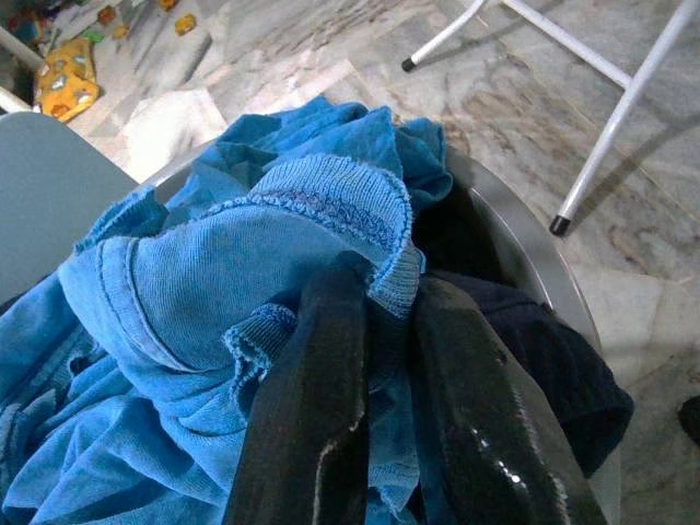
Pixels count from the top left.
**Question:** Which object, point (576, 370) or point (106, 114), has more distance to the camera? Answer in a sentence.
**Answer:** Measured from the camera, the farther of point (576, 370) and point (106, 114) is point (106, 114).

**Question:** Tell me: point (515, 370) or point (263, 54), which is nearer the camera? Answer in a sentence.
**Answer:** For point (515, 370) versus point (263, 54), closer to the camera is point (515, 370).

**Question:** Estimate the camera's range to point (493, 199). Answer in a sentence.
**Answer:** From where the picture was taken, point (493, 199) is about 19.0 cm away.

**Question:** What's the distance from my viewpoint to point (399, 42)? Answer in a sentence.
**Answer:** Seen from the camera, point (399, 42) lies at a depth of 111.3 cm.

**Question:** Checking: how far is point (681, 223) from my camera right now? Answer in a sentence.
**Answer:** From the look of it, point (681, 223) is 73.0 cm from the camera.

